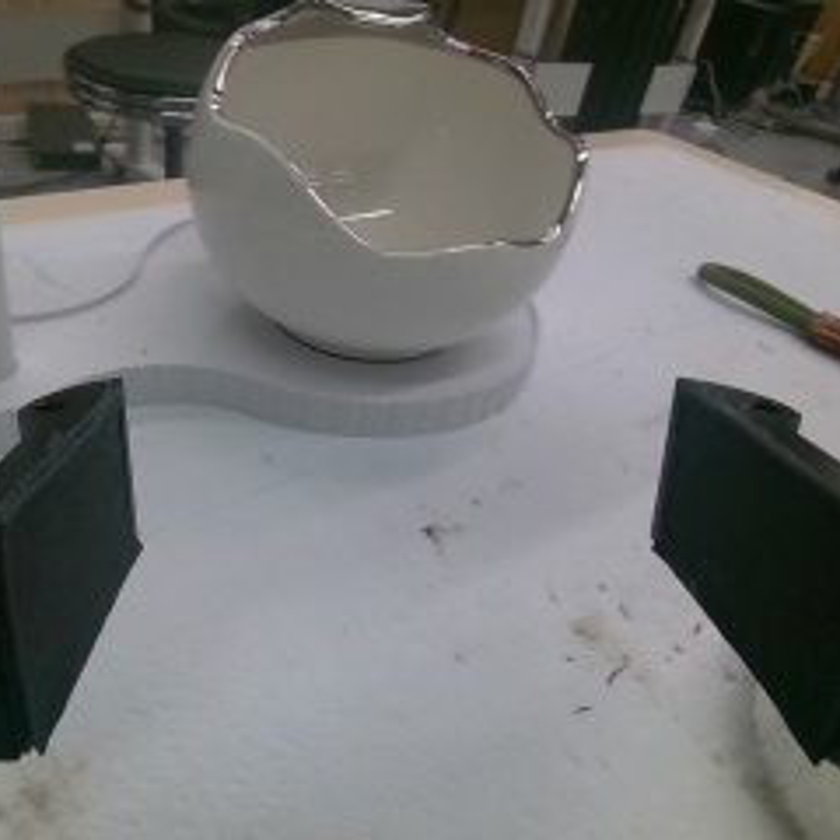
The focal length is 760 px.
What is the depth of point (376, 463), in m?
0.254
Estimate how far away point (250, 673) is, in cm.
18.5
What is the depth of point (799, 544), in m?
0.080
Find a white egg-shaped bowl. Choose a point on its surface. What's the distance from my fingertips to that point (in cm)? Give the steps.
Where the fingertips would meet: pixel (394, 470), depth ≈ 11.4 cm
White egg-shaped bowl: pixel (383, 166), depth ≈ 31.0 cm
Forward = object depth − fingertip depth = 31.0 − 11.4 = 19.6 cm
Right of the fingertips ≈ 1.2 cm
Down from the fingertips ≈ -11.1 cm
Straight-line distance = √(forward² + right² + down²) = √(19.6² + 1.2² + (-11.1)²) = 22.6 cm
